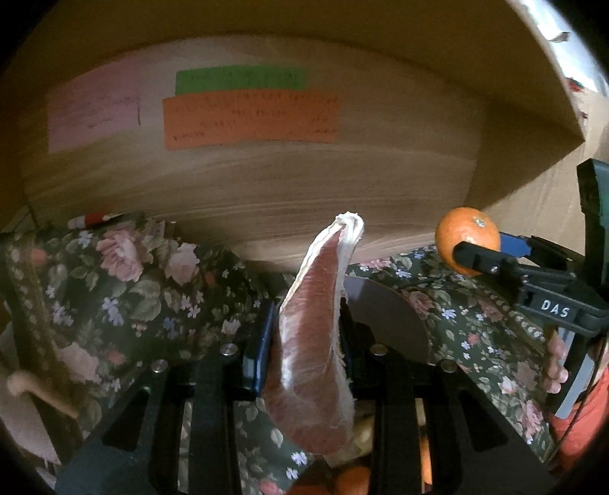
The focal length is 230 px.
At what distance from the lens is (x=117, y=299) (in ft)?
0.507

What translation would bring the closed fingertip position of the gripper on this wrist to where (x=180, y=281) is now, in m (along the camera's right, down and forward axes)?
(-0.123, 0.001, 0.077)

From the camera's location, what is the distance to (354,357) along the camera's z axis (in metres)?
0.079

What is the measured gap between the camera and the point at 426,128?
285mm

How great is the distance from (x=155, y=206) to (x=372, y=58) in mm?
321

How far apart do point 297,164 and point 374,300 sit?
0.204 meters

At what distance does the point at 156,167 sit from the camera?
21.5 centimetres

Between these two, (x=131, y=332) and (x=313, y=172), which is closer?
(x=131, y=332)

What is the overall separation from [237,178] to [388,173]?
210mm

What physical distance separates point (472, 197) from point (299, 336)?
46.5 cm

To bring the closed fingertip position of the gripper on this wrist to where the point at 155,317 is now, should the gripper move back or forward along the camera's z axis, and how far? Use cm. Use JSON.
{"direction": "forward", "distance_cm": 5.1}

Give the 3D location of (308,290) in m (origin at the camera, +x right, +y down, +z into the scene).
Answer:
(0.002, 0.020, 0.101)

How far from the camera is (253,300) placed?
30.1 cm

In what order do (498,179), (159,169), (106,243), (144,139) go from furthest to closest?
(498,179) → (159,169) → (144,139) → (106,243)

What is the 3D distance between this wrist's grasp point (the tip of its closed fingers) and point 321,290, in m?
0.035

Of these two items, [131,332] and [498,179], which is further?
[498,179]

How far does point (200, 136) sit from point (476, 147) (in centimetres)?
46.1

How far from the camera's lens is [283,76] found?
0.203 meters

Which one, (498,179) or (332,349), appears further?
(498,179)

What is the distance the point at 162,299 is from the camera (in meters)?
0.185

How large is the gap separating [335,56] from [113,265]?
0.309 metres

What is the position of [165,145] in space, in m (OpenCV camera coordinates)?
(-0.151, -0.109, 0.206)

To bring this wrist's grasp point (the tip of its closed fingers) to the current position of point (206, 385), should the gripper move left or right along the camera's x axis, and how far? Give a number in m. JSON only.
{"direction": "left", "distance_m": 0.031}

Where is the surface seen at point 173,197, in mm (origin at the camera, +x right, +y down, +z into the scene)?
(-155, -58, 243)

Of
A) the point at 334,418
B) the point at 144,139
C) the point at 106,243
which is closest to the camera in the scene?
the point at 334,418

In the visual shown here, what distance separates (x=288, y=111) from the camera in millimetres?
229

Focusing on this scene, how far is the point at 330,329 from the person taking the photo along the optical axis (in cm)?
9.2
